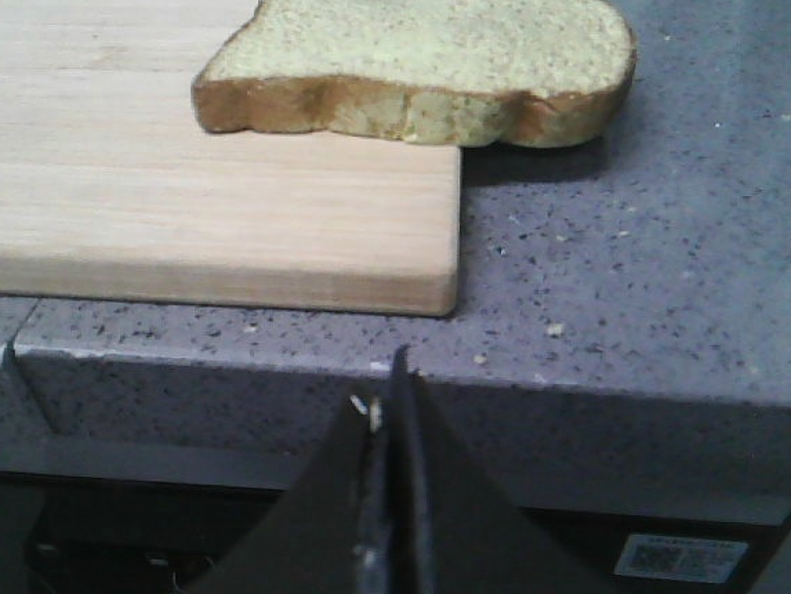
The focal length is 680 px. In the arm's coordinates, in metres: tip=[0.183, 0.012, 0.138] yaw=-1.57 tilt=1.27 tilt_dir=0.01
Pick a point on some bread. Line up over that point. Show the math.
Bread: at (428, 51)
Spot straight below the gripper: (397, 531)
Error right in the image ≈ 0.016 m
Error up in the image ≈ 0.153 m
Image right, in the arm's axes = (cos(yaw), sin(yaw)) = (cos(-1.57), sin(-1.57)) = (0.001, -1.000)
Image up, in the arm's axes = (-sin(yaw), cos(yaw)) = (1.000, 0.001)
Move = error right × image right + error up × image up = 0.016 × (0.001, -1.000) + 0.153 × (1.000, 0.001) = (0.153, -0.016) m
Target = tip + move = (0.183, 0.012) + (0.153, -0.016) = (0.336, -0.004) m
Length of the move = √(0.153² + (-0.016)²) = 0.154 m
Lined up before the move (within 0.02 m)? 0.154 ≥ 0.02, so no
